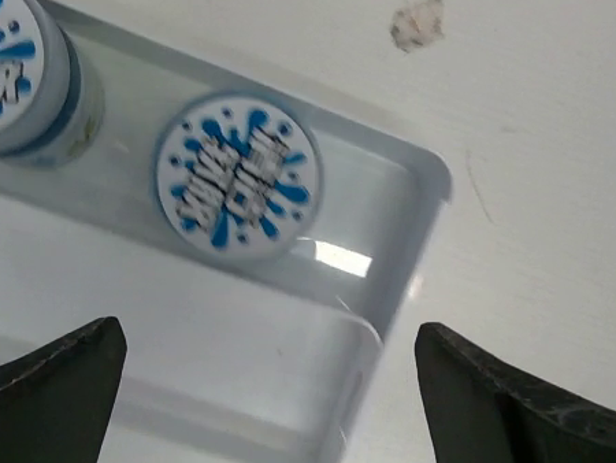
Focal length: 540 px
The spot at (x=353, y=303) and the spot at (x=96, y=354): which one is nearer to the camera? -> spot at (x=96, y=354)
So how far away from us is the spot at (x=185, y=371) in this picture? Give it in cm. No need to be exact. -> 26
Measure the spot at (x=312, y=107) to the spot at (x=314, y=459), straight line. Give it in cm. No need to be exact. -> 17
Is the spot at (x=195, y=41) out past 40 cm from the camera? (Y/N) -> N
